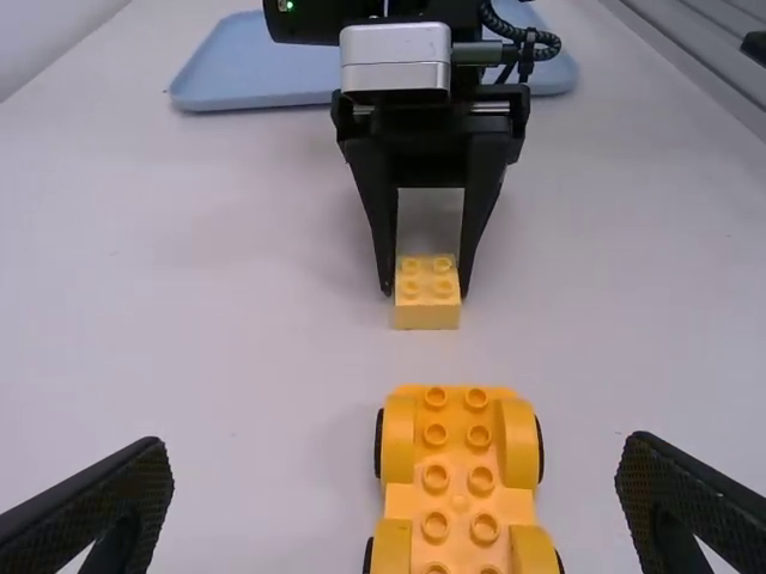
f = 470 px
### Along the approach direction, how far is the silvery housing at x=395, y=60 past the fingertips? No need to be exact.
12 cm forward.

### vertical offset of the silvery housing at x=395, y=60 from the tool axis in the gripper frame? No need to be exact.
Target offset 7 cm up.

